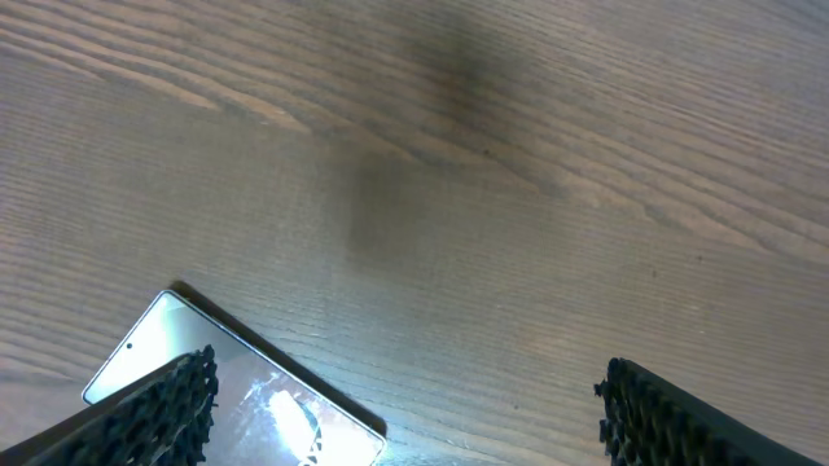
Aligning the TCP with the phone at (283, 426) requires a shift to the left.
